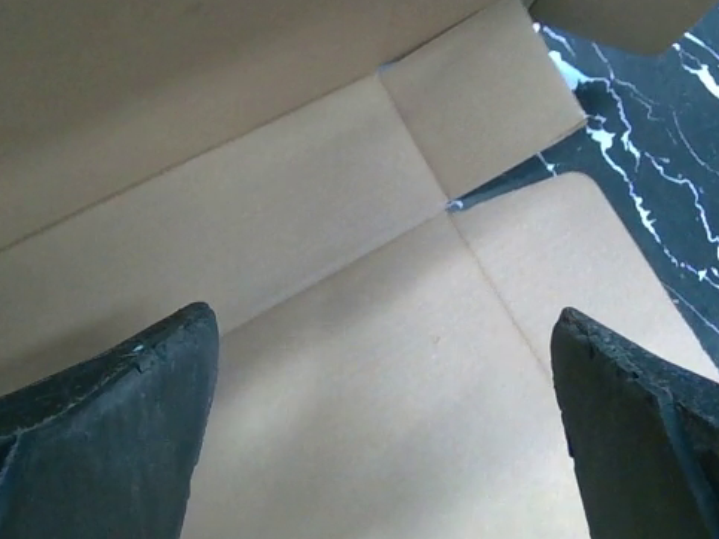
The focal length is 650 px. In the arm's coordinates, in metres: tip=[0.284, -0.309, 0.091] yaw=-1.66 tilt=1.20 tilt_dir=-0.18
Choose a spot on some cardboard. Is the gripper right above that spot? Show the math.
Cardboard: at (109, 136)
Going straight down, the gripper lands at: (337, 364)
Gap right in the picture: about -0.072 m
Gap up in the picture: about 0.055 m
Picture right, in the arm's axes = (cos(yaw), sin(yaw)) = (cos(-1.66), sin(-1.66)) = (-0.089, -0.996)
Picture up, in the arm's axes = (-sin(yaw), cos(yaw)) = (0.996, -0.089)
Move = gap right * picture right + gap up * picture up = -0.072 * (-0.089, -0.996) + 0.055 * (0.996, -0.089) = (0.061, 0.067) m
New position = tip + move = (0.284, -0.309) + (0.061, 0.067) = (0.345, -0.242) m
Length of the move = sqrt(0.061^2 + 0.067^2) = 0.091 m
Lined up (within 0.02 m)? 0.091 >= 0.02, so no
